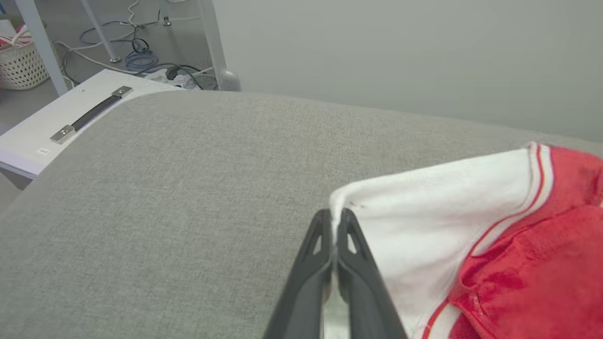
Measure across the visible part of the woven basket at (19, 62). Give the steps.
True size ≈ 13.5 cm
Opposite edges: (16, 45), (25, 89)
Size in the image = sqrt((25 - 16)^2 + (89 - 45)^2) = 45 px
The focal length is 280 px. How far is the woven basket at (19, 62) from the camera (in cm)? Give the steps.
Depth = focal length * true size / size in the image = 280 * 13.5 / 45 = 84.0 cm
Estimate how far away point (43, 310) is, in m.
0.173
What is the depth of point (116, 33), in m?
1.173
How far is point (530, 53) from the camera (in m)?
0.443
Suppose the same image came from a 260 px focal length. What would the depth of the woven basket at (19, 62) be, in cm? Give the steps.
Depth = focal length * true size / size in the image = 260 * 13.5 / 45 = 78.0 cm
